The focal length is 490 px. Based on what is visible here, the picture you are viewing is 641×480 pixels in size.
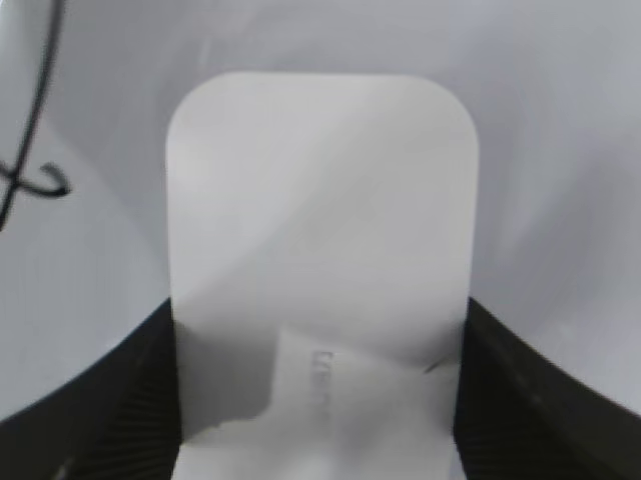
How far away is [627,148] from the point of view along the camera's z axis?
0.122 metres

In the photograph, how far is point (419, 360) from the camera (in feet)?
0.334

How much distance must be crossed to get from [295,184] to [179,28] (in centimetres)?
5.3

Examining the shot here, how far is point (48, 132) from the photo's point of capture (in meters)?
0.124

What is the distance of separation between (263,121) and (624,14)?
0.088 metres

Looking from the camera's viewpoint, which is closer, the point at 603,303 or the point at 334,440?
the point at 334,440

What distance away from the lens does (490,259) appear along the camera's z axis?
0.131 meters

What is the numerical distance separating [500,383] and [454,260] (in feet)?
0.080

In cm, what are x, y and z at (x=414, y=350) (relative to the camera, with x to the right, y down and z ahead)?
(1.9, 2.7, 10.1)

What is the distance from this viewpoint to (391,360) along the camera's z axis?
0.333 ft

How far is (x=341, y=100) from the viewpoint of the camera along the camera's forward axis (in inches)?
3.67

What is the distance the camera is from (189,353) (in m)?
0.102

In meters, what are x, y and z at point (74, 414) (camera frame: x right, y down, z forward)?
(-0.036, 0.028, 0.072)

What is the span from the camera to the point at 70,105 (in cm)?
12.2

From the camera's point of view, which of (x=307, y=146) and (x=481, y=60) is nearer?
(x=307, y=146)

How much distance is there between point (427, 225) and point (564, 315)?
0.212ft

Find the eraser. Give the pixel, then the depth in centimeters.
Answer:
(321, 219), 9.6 centimeters

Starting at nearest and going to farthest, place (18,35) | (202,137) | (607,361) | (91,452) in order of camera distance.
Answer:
(91,452) → (202,137) → (18,35) → (607,361)
